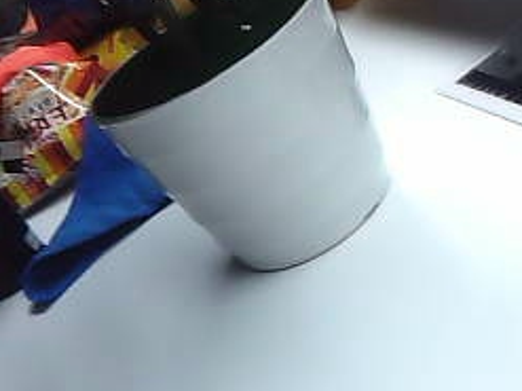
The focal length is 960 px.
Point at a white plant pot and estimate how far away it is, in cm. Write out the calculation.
Pixel: (265, 151)
Endpoints: (169, 191), (354, 77)
Span in pixels = √((354 - 169)² + (191 - 77)²) = 217 px
Real span ≈ 12.8 cm
Distance from the camera = focal length × real span / span in pixels = 960 × 12.8 / 217 = 56.6 cm
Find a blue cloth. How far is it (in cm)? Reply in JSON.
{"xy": [119, 193], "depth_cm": 82.5}
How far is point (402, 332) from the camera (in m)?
0.491
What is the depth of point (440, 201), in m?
0.574
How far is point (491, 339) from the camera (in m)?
0.453
